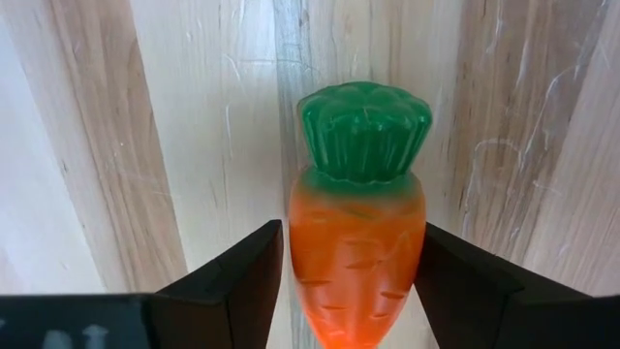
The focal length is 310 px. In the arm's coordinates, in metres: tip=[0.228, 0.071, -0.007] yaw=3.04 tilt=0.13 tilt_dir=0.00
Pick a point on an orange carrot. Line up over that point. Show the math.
Orange carrot: pixel (354, 241)
Spot straight below the gripper: (342, 232)
Offset right in the picture ≈ 0.005 m
Offset up in the picture ≈ 0.014 m (as if seen from straight overhead; perspective puts the point's pixel below the landing spot)
Picture right, in the arm's axes = (cos(yaw), sin(yaw)) = (cos(3.04), sin(3.04)) = (-0.995, 0.101)
Picture up, in the arm's axes = (-sin(yaw), cos(yaw)) = (-0.101, -0.995)
Move = offset right × picture right + offset up × picture up = 0.005 × (-0.995, 0.101) + 0.014 × (-0.101, -0.995) = (-0.006, -0.013) m
New position = tip + move = (0.228, 0.071) + (-0.006, -0.013) = (0.222, 0.058) m
Length of the move = √((-0.006)² + (-0.013)²) = 0.014 m
Lined up already (within 0.02 m)? 0.014 < 0.02, so yes
